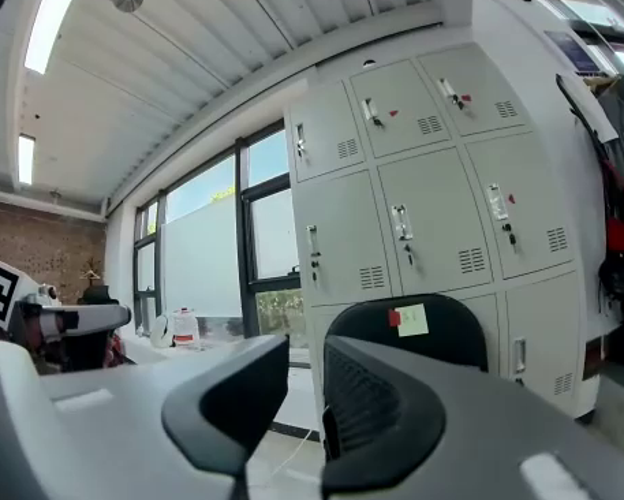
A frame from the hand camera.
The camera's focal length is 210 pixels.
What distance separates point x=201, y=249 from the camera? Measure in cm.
Its depth is about 204.8 centimetres.
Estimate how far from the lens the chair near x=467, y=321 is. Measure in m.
I'd estimate 0.439 metres.
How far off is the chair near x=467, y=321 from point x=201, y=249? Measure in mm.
About 2264 millimetres apart.
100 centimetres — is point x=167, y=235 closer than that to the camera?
Nope.
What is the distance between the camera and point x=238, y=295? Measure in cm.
Roughly 175.7 centimetres.
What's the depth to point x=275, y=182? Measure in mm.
Roughly 1672 millimetres from the viewpoint.
